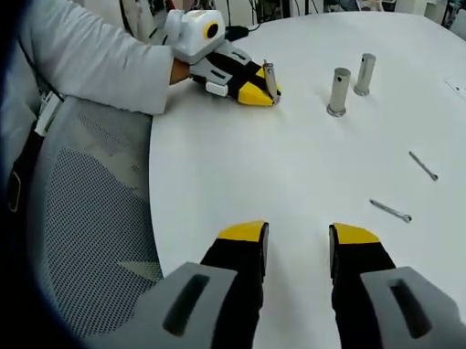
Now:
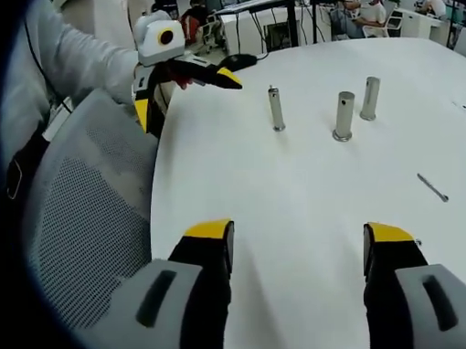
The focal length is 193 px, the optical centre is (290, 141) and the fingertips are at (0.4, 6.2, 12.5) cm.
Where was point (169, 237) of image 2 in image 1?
[169, 218]
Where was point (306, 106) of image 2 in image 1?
[300, 80]
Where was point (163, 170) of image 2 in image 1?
[158, 148]
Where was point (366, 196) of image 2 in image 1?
[359, 173]
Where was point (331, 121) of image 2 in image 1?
[326, 95]
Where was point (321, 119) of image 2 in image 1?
[315, 92]
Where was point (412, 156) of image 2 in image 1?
[404, 134]
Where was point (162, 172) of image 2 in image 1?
[157, 150]
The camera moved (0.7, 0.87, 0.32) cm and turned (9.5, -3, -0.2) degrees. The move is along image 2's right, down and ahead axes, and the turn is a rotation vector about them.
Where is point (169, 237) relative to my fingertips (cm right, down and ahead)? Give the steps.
Match in image 1: (169, 218)
Lens distortion: too large to triangulate
Estimated depth ≈ 16.3 cm
Right of the camera ≈ -13.4 cm
Down from the camera ≈ 10.8 cm
Offset = (right, down, depth) − fingertips = (-13.4, 10.8, 16.3) − (0.4, 6.2, 12.5) = (-13.8, 4.6, 3.8) cm
Between the fingers? no
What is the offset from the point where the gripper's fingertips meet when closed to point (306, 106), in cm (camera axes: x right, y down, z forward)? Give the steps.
Match in image 1: (300, 80)
Lens distortion: small
With the camera's turn undone = (300, 80) rotated by (-9.5, 3, 0.2) degrees = (310, 114)
Parallax in y = 114 − 106 = 8 px, too small to triangulate
Estimated depth ≈ 31.6 cm
Right of the camera = (x − centre x) × depth / focal length = (306 − 290) × 31.6 / 193 = 2.6 cm
Down from the camera = (y − centre y) × depth / focal length = (106 − 141) × 31.6 / 193 = -5.7 cm
Offset = (right, down, depth) − fingertips = (2.6, -5.7, 31.6) − (0.4, 6.2, 12.5) = (2.2, -11.9, 19.1) cm
Between the fingers? no
